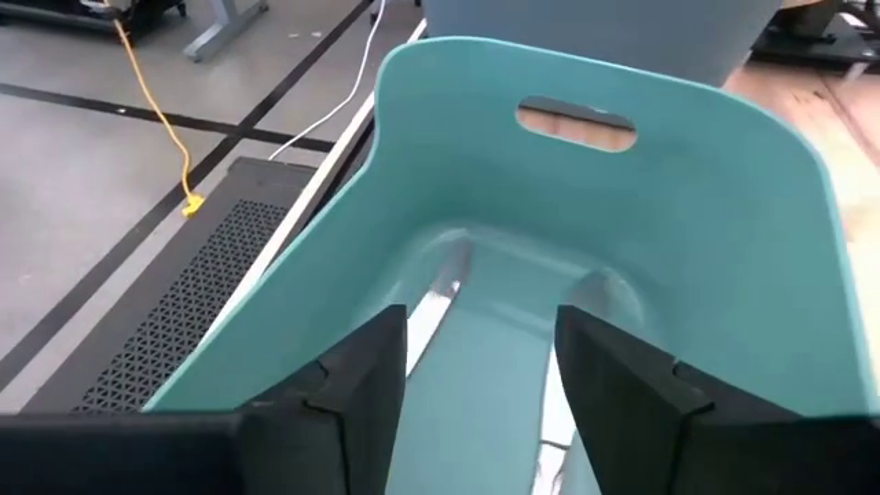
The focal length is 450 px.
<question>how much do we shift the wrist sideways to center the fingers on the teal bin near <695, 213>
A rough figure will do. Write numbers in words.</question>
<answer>Eleven centimetres to the right.</answer>
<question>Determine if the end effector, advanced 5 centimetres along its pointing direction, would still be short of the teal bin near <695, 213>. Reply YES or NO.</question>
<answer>YES.</answer>
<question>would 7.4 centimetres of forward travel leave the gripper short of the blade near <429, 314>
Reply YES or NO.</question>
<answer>YES.</answer>
